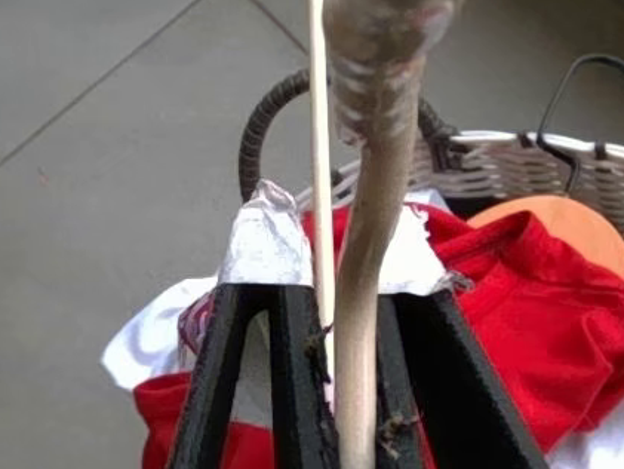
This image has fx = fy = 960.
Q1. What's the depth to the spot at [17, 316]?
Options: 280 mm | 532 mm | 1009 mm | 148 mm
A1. 1009 mm

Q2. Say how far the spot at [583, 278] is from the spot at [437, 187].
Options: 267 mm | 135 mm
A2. 135 mm

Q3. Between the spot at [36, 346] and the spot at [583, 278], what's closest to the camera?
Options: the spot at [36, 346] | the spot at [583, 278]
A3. the spot at [583, 278]

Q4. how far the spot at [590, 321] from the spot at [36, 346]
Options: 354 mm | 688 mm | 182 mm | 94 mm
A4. 688 mm

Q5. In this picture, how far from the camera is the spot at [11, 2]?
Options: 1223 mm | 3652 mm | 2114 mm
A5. 1223 mm

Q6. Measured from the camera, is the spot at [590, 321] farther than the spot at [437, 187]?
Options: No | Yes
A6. No

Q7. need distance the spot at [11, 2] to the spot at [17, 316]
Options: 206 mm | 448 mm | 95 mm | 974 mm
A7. 448 mm

